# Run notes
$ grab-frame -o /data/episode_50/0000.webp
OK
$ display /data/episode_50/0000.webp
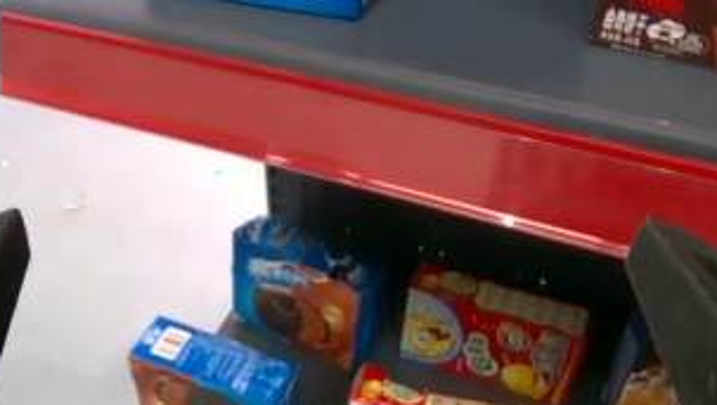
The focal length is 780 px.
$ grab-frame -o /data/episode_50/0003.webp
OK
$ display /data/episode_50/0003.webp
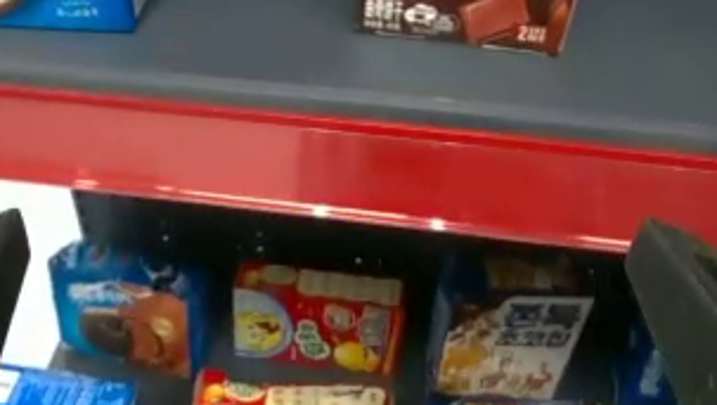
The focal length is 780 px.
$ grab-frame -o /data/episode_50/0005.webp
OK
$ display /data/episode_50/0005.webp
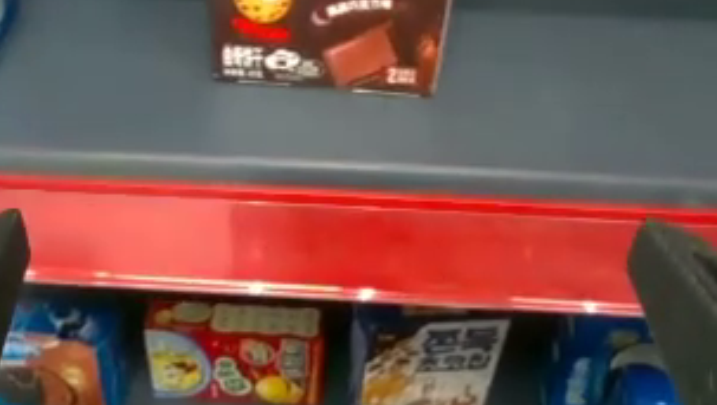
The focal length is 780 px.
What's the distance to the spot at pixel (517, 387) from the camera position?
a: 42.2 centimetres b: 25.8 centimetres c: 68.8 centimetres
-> c
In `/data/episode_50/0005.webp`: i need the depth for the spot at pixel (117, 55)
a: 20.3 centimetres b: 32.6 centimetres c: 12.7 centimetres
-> b
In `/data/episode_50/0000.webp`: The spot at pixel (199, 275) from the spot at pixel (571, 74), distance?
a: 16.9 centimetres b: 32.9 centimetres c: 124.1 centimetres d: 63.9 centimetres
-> c
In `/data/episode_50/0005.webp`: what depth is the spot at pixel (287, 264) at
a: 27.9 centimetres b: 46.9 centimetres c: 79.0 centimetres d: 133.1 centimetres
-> a
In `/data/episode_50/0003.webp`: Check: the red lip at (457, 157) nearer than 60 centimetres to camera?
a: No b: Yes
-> b
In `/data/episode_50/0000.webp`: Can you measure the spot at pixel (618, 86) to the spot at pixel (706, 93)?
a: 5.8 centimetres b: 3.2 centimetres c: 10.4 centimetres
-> b
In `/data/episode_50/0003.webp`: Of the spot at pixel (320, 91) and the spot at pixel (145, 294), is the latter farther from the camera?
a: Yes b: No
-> a
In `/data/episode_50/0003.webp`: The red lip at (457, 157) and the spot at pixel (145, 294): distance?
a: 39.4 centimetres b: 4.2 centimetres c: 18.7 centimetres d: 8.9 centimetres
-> a
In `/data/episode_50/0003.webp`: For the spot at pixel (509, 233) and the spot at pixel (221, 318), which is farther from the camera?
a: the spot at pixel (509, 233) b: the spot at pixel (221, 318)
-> b
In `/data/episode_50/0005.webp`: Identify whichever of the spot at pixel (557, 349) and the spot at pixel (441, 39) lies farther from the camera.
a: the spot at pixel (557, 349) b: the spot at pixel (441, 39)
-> a
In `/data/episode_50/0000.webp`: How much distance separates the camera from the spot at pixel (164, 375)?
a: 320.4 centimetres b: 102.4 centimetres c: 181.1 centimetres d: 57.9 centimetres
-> d
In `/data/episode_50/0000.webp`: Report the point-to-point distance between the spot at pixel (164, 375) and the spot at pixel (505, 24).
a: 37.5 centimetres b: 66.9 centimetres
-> a
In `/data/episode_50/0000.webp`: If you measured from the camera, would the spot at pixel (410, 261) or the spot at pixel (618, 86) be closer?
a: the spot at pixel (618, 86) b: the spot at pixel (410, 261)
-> a
